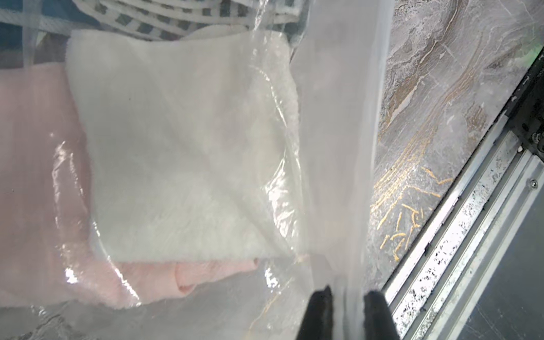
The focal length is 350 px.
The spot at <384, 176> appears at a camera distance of 0.339 meters.
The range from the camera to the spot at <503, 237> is 0.344 meters.
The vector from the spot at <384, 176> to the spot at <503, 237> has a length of 0.152 meters.
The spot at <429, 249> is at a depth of 0.340 meters.
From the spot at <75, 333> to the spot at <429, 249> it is 0.303 meters.
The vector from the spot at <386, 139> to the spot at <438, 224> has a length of 0.100 meters.
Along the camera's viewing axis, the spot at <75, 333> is 0.315 meters out.
